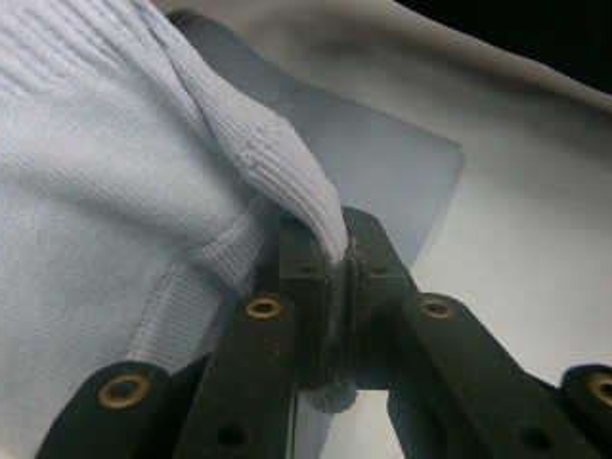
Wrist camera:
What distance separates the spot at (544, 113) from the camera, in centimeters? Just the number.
19.4
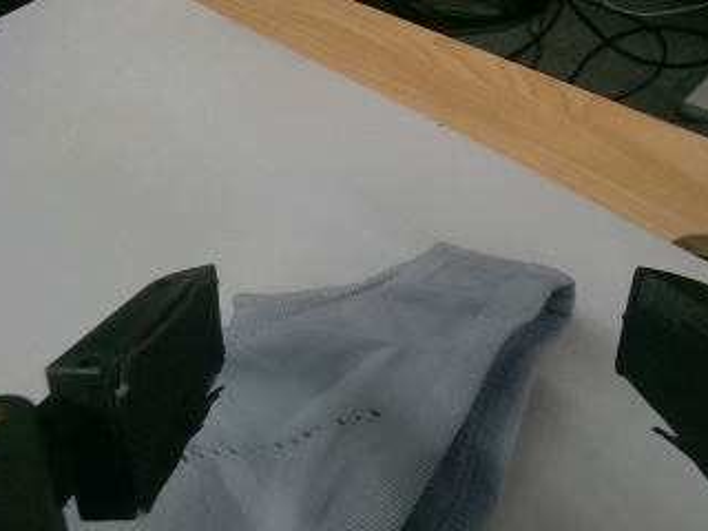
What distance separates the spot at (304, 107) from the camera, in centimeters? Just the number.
29.8
